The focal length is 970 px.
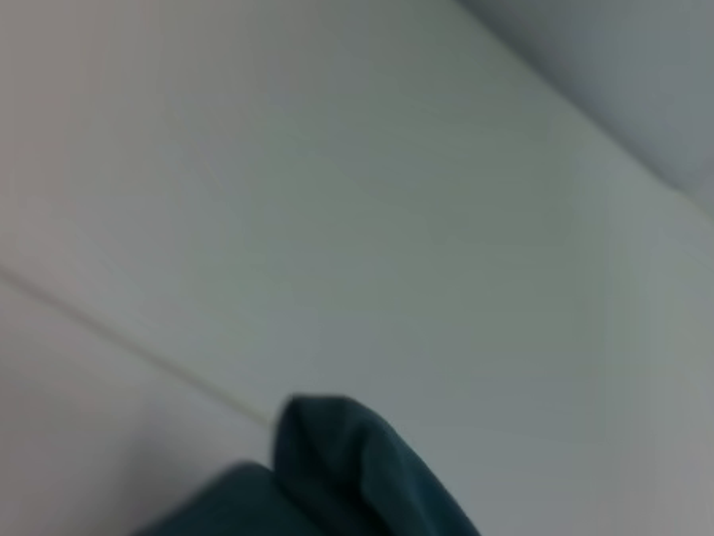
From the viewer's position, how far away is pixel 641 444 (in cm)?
55.6

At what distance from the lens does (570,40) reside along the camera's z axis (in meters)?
0.889

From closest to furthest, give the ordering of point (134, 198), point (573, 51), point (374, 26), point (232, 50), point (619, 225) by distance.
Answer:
point (134, 198) → point (232, 50) → point (374, 26) → point (619, 225) → point (573, 51)

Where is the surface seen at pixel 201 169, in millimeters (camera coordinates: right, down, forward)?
(-68, -43, 423)

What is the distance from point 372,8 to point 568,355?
0.935 ft

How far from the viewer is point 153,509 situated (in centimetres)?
29.9

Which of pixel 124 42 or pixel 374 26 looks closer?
pixel 124 42

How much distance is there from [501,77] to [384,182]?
0.967 ft

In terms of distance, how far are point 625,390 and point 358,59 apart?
0.860 ft

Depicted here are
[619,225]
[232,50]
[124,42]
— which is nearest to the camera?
[124,42]

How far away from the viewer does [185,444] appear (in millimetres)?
323

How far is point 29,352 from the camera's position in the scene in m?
0.303

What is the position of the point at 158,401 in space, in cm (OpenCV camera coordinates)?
(-6.7, 4.5, 32.6)

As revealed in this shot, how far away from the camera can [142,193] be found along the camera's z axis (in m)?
0.387

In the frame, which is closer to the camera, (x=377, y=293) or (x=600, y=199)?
(x=377, y=293)

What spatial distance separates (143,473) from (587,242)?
461 millimetres

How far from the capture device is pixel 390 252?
1.619 ft

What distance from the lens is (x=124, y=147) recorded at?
39.6 centimetres

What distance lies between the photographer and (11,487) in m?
0.271

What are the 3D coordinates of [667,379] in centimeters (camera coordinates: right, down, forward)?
(20.5, 7.4, 64.2)

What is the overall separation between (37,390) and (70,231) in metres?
0.071

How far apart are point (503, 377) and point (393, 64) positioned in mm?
250
